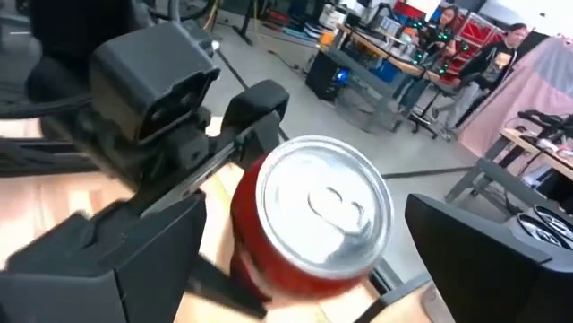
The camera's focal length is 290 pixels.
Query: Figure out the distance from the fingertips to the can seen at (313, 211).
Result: That's about 0.010 m.
